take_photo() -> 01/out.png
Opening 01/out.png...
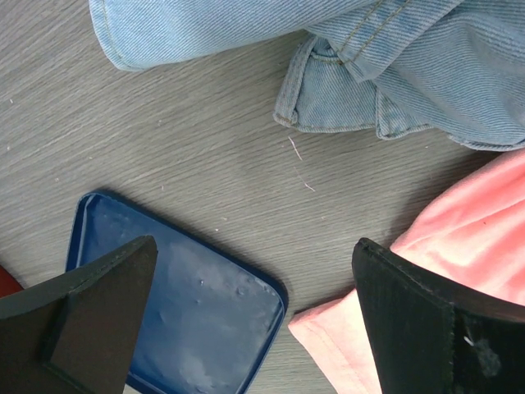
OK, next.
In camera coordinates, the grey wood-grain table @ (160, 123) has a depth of 24.8 centimeters.
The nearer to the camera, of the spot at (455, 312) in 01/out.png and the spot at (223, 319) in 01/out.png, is the spot at (455, 312) in 01/out.png.
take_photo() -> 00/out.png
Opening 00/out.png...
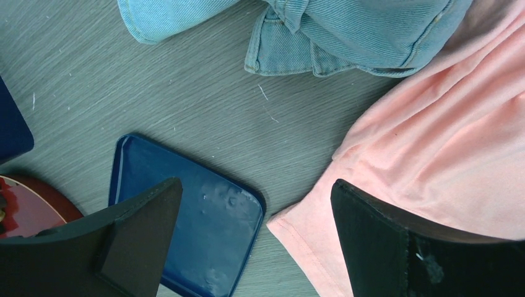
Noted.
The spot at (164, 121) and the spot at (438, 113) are 24.7 centimeters apart.
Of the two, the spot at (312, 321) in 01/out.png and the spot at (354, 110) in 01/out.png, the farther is the spot at (312, 321) in 01/out.png.
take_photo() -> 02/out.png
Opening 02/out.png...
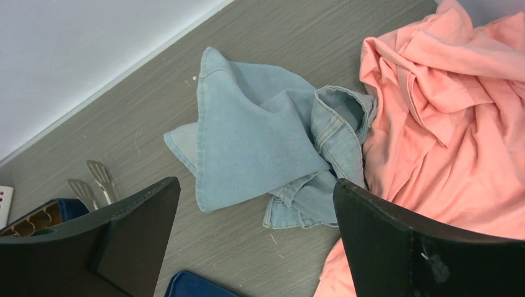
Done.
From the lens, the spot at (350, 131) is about 30.0 centimeters away.
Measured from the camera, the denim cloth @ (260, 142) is 35.3 centimeters away.
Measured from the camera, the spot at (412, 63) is 32.4 centimeters away.
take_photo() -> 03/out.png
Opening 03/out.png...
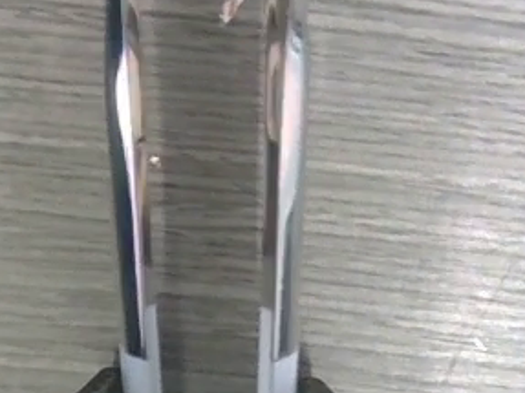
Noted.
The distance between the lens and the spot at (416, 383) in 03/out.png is 15.0 centimeters.
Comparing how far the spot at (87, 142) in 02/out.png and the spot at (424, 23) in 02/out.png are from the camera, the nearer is the spot at (424, 23) in 02/out.png.
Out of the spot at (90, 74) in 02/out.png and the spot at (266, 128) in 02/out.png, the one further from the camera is the spot at (90, 74) in 02/out.png.
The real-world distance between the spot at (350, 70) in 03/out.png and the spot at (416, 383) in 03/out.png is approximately 6.0 centimeters.
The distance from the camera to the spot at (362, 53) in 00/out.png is 15.7 centimeters.
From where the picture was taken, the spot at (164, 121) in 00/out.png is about 28.5 centimeters away.
